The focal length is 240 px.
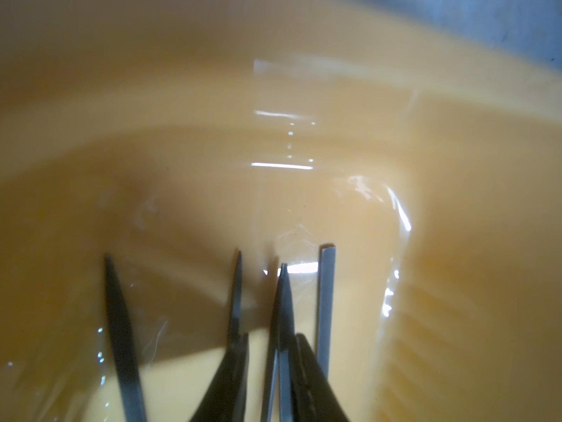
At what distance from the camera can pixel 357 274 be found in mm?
114

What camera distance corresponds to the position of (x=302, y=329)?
112 mm

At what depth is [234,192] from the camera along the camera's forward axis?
8.5 cm

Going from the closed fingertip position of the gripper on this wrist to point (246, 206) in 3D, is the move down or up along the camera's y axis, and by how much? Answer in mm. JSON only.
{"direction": "up", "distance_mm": 52}

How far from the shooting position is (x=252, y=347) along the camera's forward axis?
0.344 ft

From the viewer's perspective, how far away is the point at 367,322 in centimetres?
12.5

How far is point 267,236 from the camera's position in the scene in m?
0.094

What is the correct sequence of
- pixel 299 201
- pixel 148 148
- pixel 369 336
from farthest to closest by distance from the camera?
pixel 369 336
pixel 299 201
pixel 148 148

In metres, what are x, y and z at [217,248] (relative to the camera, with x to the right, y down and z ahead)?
(-0.024, 0.013, 0.089)

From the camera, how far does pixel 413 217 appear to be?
112 mm

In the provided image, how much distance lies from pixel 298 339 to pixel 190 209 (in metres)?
0.056

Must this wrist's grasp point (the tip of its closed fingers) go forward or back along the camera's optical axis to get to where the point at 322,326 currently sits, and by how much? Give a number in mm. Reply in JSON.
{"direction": "forward", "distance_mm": 20}

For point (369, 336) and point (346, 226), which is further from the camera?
point (369, 336)

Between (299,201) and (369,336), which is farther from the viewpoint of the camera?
(369,336)

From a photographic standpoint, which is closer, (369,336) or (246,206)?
(246,206)

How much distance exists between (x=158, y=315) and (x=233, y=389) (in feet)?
0.131

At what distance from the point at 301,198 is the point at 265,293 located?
0.135 ft

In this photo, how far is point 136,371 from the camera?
0.090m

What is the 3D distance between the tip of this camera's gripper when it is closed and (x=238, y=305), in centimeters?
2.1

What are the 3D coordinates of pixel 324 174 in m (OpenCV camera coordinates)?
(0.017, -0.013, 0.095)

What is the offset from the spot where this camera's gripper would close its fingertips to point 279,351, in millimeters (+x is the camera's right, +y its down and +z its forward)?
(1, 8, 10)

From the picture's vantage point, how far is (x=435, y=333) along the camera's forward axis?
0.108 metres

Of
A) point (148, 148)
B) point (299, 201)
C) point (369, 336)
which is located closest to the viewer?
point (148, 148)

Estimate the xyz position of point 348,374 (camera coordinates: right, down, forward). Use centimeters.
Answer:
(3.7, 8.4, 13.0)

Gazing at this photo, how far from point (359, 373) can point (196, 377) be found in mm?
89

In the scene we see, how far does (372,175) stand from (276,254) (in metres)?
0.051

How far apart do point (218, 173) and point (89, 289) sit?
0.057 m
